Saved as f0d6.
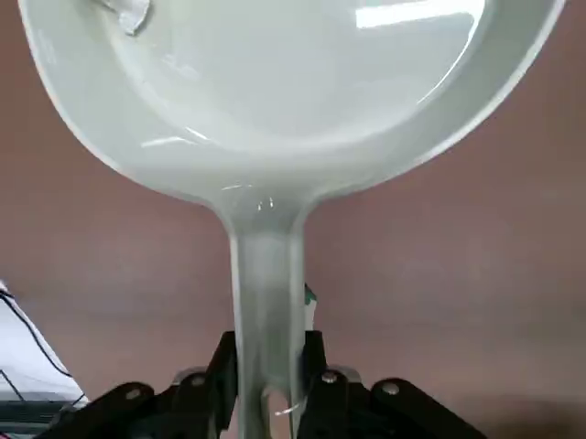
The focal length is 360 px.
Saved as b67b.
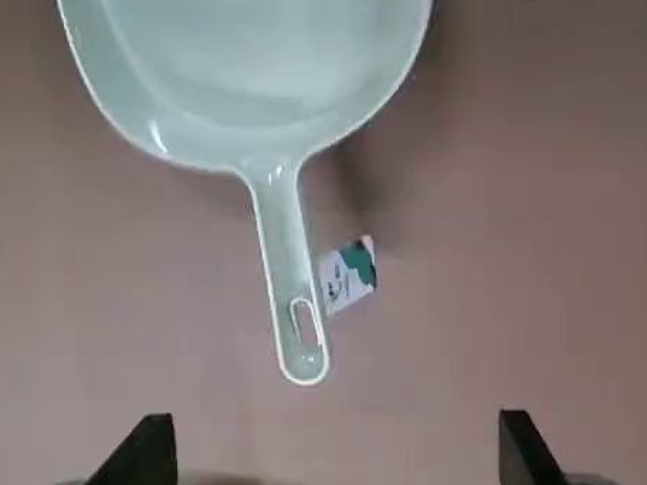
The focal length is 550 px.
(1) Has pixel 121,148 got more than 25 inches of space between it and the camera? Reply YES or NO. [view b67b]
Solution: NO
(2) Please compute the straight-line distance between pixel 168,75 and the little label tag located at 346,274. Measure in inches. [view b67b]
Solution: Around 7.0 inches
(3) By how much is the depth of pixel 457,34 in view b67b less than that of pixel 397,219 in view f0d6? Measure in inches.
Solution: 3.7 inches
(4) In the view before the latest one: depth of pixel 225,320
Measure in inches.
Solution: Around 22.8 inches
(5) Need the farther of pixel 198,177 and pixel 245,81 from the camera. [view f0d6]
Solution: Pixel 245,81
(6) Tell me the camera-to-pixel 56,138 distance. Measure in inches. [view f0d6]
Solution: Around 17.8 inches
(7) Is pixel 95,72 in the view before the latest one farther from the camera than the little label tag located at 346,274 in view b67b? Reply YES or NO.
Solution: NO
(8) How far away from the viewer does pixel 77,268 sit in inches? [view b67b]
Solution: Around 17.2 inches
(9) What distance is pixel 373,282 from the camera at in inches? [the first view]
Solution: Around 19.2 inches
